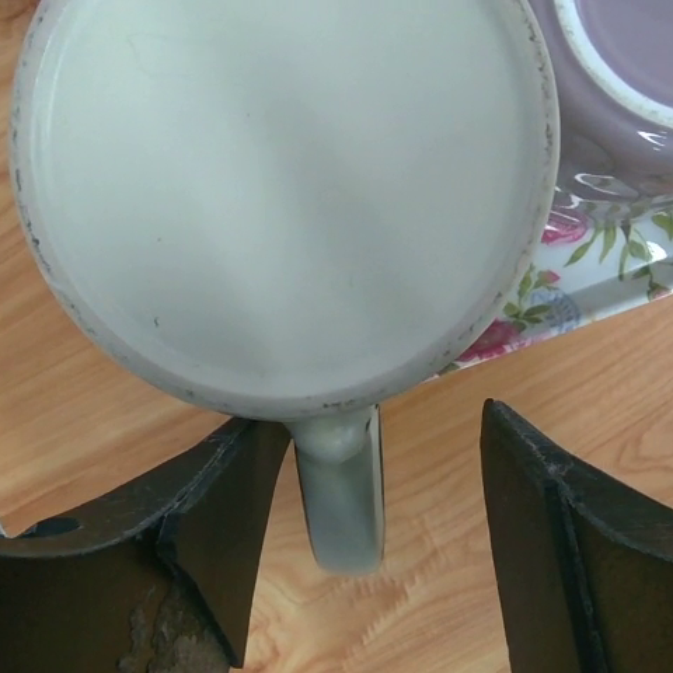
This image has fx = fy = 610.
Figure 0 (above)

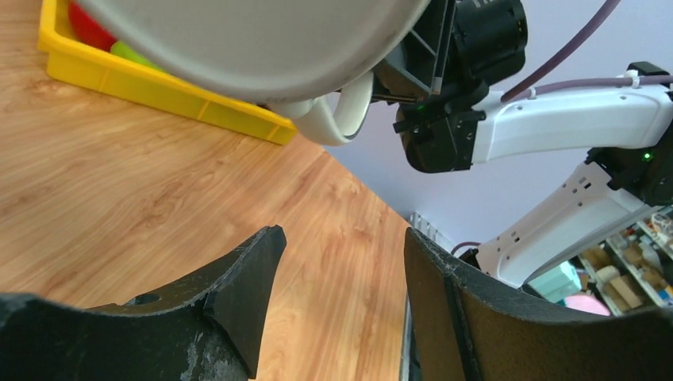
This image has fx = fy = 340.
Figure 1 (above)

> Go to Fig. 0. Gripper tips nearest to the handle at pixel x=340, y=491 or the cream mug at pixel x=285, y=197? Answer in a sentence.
Of the handle at pixel x=340, y=491 and the cream mug at pixel x=285, y=197, the one closer to the gripper's fingertips is the handle.
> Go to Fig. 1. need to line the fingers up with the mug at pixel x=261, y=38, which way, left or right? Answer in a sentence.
In the photo, the mug at pixel x=261, y=38 is found to the left of the gripper.
